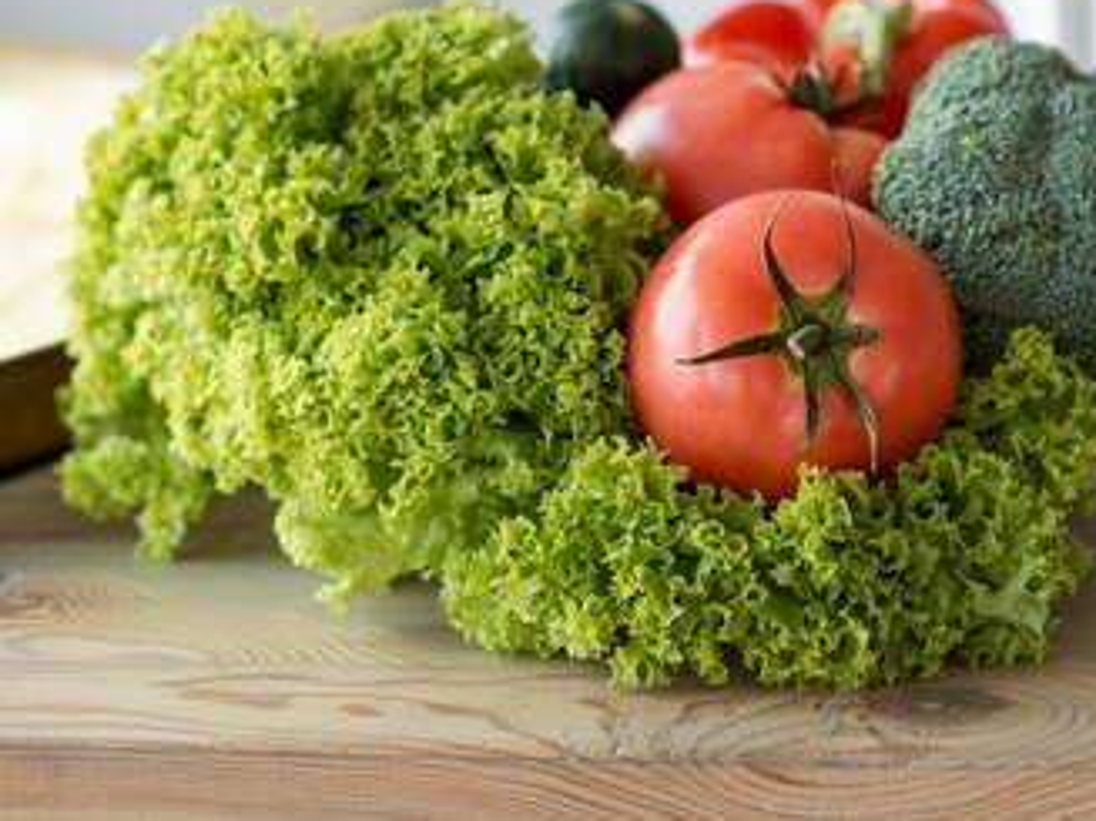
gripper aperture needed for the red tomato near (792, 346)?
Roughly 7.7 cm.
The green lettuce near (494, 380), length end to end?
Roughly 24.7 cm.
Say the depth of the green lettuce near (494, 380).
Roughly 96.2 cm.
